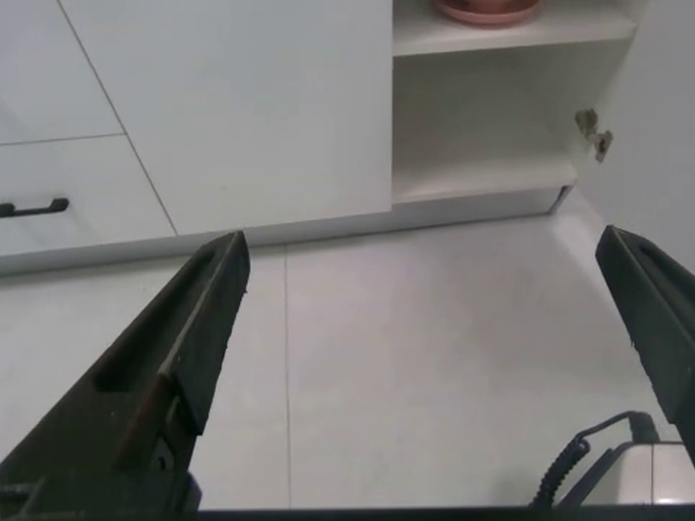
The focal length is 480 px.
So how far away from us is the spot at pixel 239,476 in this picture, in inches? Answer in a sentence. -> In this image, the depth of the spot at pixel 239,476 is roughly 28.4 inches.
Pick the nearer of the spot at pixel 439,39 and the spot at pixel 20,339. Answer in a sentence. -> In the depth comparison of the spot at pixel 439,39 and the spot at pixel 20,339, the closer one is the spot at pixel 439,39.
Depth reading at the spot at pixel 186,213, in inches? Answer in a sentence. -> The depth at the spot at pixel 186,213 is 33.7 inches.
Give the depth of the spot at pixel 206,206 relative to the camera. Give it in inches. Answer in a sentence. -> Along the camera's viewing axis, the spot at pixel 206,206 is 33.5 inches out.
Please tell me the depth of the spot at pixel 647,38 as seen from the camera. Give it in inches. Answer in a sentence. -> The distance between the lens and the spot at pixel 647,38 is 26.7 inches.
